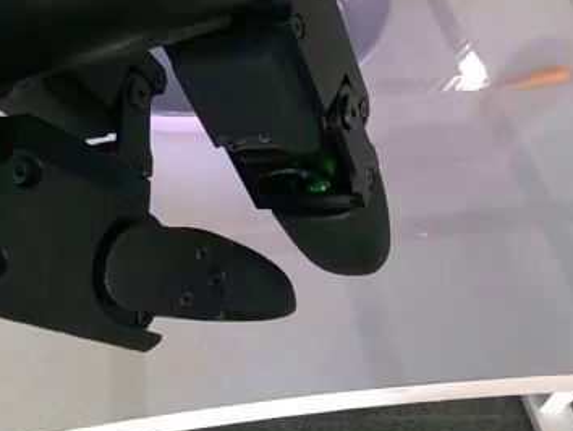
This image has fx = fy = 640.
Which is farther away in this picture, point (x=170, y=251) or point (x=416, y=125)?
point (x=416, y=125)

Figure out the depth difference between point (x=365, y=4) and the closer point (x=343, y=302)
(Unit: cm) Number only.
9.0

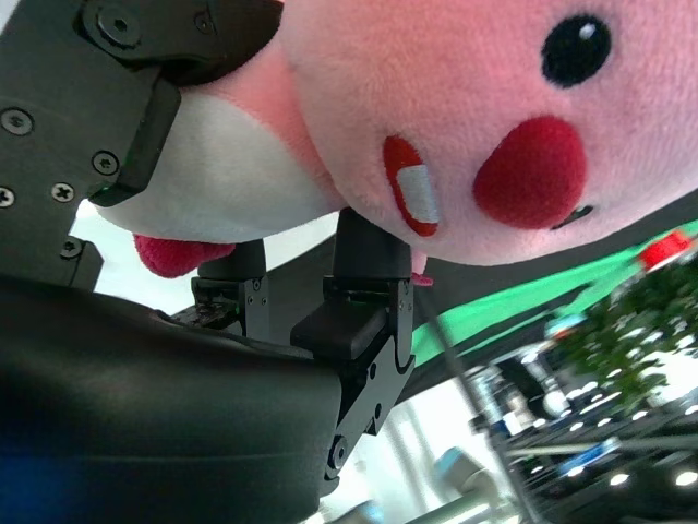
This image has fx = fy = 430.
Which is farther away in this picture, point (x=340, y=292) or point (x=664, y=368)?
point (x=664, y=368)

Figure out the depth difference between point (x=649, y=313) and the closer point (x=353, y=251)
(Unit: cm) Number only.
277.8

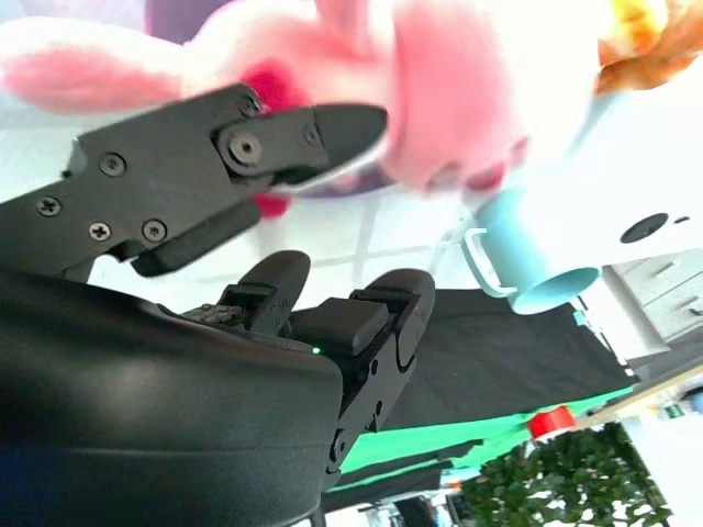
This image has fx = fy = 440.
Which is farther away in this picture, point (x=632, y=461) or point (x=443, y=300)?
point (x=632, y=461)

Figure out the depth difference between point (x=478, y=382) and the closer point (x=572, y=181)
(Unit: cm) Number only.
39.8

